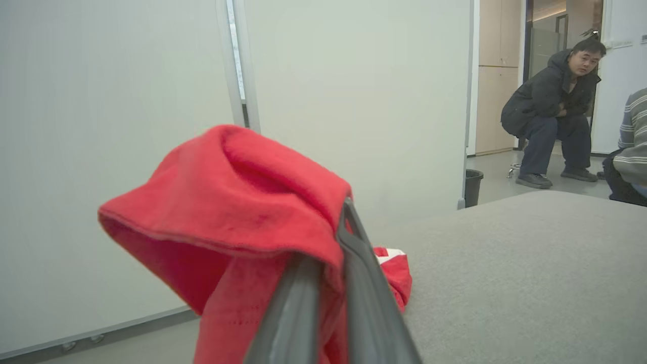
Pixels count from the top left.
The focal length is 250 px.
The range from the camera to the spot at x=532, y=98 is 2010 mm.
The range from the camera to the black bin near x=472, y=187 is 1359 mm.
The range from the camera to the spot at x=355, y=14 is 892 mm.
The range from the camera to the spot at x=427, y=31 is 1008 mm.
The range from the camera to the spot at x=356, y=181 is 1016 mm.
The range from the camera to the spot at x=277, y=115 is 866 mm.
